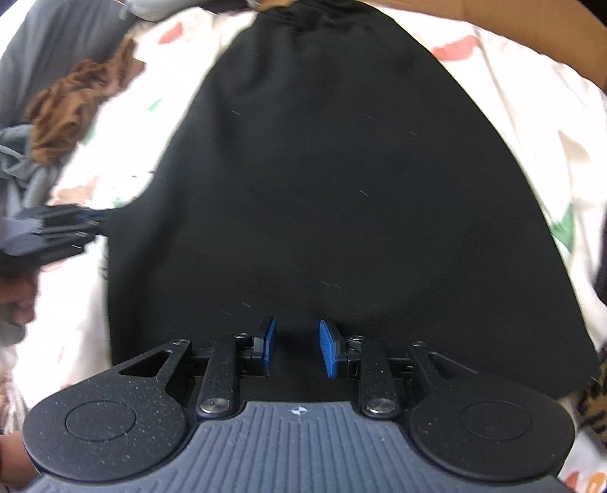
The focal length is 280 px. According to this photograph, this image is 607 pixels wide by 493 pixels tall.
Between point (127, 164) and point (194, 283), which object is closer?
point (194, 283)

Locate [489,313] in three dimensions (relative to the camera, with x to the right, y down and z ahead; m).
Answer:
(0.113, 0.034, 0.140)

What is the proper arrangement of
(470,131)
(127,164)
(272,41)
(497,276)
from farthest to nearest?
1. (127,164)
2. (272,41)
3. (470,131)
4. (497,276)

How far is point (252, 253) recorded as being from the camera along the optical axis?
199mm

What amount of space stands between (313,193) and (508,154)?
15.6 cm

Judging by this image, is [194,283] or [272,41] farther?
[272,41]

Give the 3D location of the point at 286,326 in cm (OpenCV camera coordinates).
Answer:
(-0.9, 3.8, 15.5)

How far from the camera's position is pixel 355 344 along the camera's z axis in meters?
0.096

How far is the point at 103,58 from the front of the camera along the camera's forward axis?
475mm

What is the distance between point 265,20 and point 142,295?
1.294 ft

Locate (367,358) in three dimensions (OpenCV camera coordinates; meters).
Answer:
(0.020, 0.031, 0.081)

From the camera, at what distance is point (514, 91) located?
191 millimetres

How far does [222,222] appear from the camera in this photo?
216mm

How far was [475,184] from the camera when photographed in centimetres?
16.3

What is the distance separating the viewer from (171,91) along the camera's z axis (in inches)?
14.96

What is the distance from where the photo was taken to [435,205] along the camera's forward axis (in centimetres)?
17.0

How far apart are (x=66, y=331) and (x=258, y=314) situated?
0.332 m

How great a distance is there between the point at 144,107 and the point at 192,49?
0.565 feet

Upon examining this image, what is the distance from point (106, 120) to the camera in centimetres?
43.5

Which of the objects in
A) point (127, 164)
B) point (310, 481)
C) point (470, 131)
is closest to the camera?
point (310, 481)

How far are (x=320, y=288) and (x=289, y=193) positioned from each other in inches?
3.15

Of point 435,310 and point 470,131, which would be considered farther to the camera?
point 470,131

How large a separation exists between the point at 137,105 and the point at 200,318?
477 millimetres
